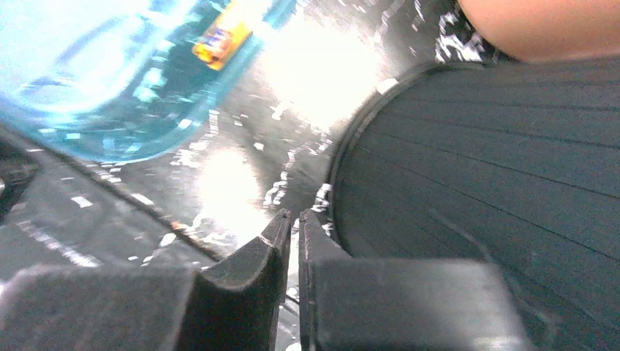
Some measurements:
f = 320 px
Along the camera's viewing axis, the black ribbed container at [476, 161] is 13.1 cm out.
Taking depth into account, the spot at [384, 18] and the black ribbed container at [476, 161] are 18.2 cm apart.
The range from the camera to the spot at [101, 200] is 26.8 cm.
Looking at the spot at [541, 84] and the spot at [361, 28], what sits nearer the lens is the spot at [541, 84].
